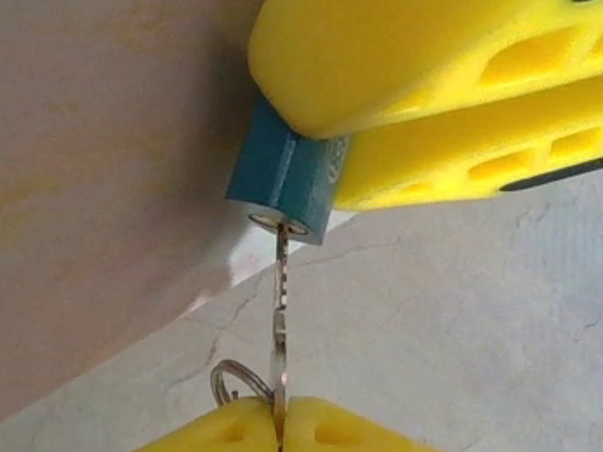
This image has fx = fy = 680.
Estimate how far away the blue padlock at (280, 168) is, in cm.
9.5
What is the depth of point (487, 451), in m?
0.27
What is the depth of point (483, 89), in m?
0.08
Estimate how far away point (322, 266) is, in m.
0.28
